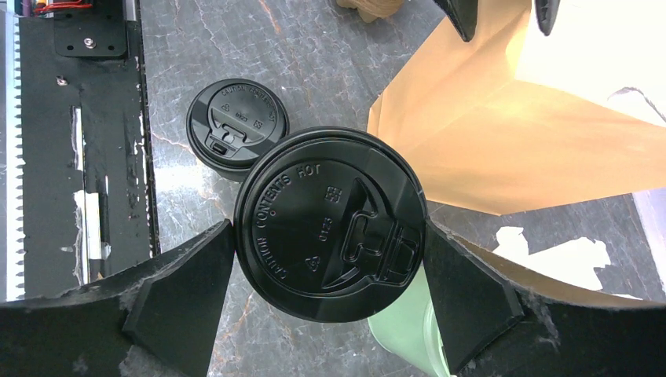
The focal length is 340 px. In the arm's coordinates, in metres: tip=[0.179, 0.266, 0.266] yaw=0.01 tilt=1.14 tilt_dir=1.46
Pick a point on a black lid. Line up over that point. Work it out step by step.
Black lid: at (329, 216)
Where the gripper would land: (327, 227)
Offset right in the picture: about -0.001 m
Offset up in the picture: about 0.004 m
Picture right, in the arm's axes = (cos(yaw), sin(yaw)) = (cos(0.01), sin(0.01)) = (1.000, 0.010)
Picture up, in the arm's axes = (-sin(yaw), cos(yaw)) = (-0.010, 1.000)
Move = offset right * picture right + offset up * picture up = -0.001 * (1.000, 0.010) + 0.004 * (-0.010, 1.000) = (-0.001, 0.004) m
Target = tip + move = (0.179, 0.266) + (-0.001, 0.004) = (0.178, 0.270) m
Distance to move = sqrt((-0.001)^2 + 0.004^2) = 0.004 m
Already lined up (within 0.02 m)? 0.004 < 0.02, so yes
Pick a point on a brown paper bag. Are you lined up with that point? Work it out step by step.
Brown paper bag: at (507, 129)
Where the gripper would land: (327, 227)
Offset right in the picture: about 0.137 m
Offset up in the picture: about 0.077 m
Picture right, in the arm's axes = (cos(yaw), sin(yaw)) = (cos(0.01), sin(0.01)) = (1.000, 0.010)
Picture up, in the arm's axes = (-sin(yaw), cos(yaw)) = (-0.010, 1.000)
Move = offset right * picture right + offset up * picture up = 0.137 * (1.000, 0.010) + 0.077 * (-0.010, 1.000) = (0.136, 0.078) m
Target = tip + move = (0.179, 0.266) + (0.136, 0.078) = (0.315, 0.344) m
Distance to move = sqrt(0.136^2 + 0.078^2) = 0.157 m
Lined up (within 0.02 m)? 0.157 >= 0.02, so no
